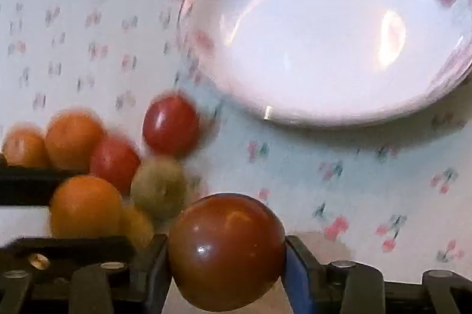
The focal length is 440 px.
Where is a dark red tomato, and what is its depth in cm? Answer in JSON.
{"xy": [171, 123], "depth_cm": 22.7}
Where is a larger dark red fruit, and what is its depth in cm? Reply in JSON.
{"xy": [227, 242], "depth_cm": 12.4}
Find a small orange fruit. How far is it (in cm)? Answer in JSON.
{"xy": [84, 204], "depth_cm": 17.8}
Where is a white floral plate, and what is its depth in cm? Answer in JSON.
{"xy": [317, 26], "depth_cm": 27.2}
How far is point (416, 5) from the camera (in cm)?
26.1
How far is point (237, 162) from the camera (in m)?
0.231
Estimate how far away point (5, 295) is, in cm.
7.1
